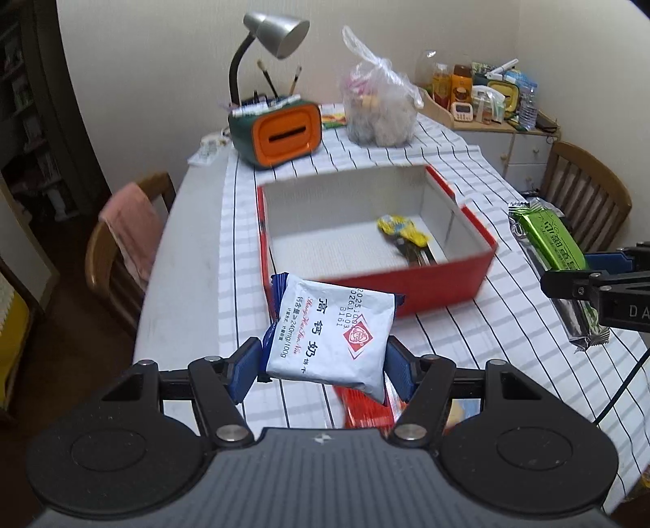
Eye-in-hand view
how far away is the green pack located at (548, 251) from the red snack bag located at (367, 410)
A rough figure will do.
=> Approx. 21 cm
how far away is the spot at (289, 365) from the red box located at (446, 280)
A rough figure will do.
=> Approx. 26 cm
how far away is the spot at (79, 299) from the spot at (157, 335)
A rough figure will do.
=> Approx. 166 cm
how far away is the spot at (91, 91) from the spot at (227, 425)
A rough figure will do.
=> Approx. 125 cm
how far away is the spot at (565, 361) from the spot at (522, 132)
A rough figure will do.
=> Approx. 91 cm
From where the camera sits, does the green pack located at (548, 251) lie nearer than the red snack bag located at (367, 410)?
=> Yes
